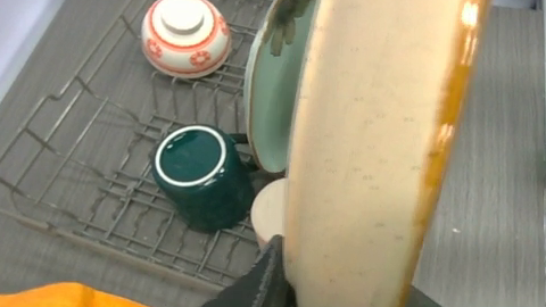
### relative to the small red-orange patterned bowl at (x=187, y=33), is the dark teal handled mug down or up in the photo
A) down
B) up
A

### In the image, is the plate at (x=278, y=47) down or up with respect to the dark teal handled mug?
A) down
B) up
B

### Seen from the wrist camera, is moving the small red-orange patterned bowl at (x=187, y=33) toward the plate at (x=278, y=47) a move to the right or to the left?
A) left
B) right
B

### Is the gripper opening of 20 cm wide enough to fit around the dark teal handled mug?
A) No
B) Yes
B

